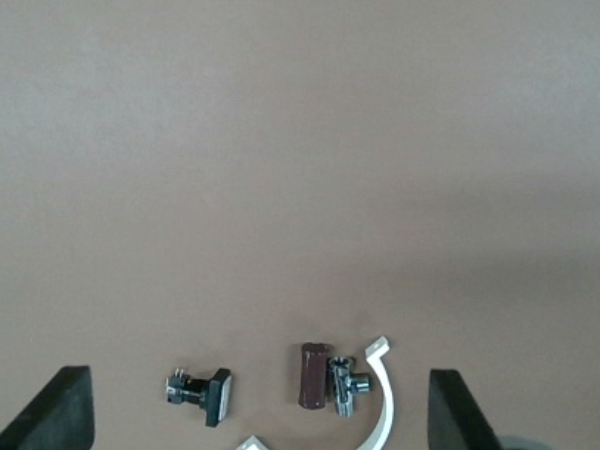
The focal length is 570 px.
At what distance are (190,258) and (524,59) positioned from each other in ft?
1.303

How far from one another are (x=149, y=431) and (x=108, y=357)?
0.091m

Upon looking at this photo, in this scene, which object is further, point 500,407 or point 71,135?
point 500,407

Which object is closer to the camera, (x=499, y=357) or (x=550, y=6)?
(x=550, y=6)

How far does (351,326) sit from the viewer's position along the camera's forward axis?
608 mm

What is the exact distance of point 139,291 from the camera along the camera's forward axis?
60.1 cm

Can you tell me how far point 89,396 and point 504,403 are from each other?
559mm

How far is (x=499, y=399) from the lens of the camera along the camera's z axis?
0.621 m

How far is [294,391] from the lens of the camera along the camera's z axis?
2.027 ft

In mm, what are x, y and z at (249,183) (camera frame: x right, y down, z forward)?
(-51, -43, 585)

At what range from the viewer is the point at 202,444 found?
0.625m

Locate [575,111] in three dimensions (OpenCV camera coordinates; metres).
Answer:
(0.282, -0.117, 0.578)

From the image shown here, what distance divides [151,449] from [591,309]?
491mm

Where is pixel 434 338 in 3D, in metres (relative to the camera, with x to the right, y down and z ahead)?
(0.141, 0.119, 0.611)

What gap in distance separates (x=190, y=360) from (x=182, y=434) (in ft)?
0.269

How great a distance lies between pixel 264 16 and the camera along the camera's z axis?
22.06 inches

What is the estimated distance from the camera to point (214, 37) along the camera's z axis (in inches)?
22.16

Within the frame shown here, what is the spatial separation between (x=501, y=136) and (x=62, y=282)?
1.572 feet

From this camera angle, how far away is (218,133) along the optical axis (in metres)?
0.577

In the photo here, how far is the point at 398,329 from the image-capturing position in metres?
0.609
